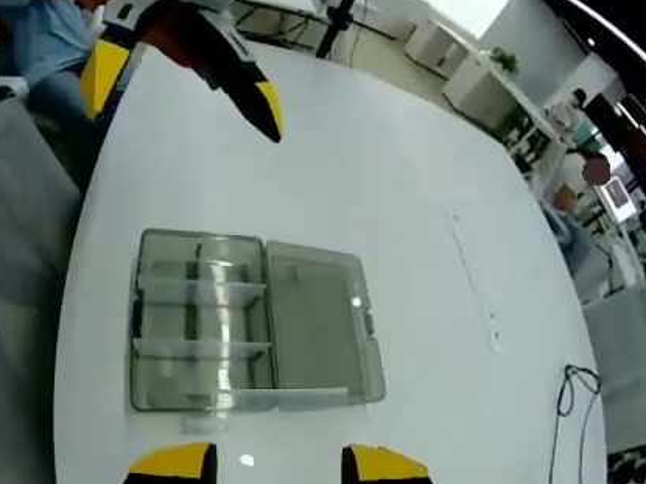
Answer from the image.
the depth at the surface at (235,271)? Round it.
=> About 33 centimetres.
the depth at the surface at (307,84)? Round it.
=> About 64 centimetres.
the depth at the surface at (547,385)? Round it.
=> About 49 centimetres.
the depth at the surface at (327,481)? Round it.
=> About 25 centimetres.
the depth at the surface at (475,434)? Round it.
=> About 36 centimetres.
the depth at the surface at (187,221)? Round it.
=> About 34 centimetres.
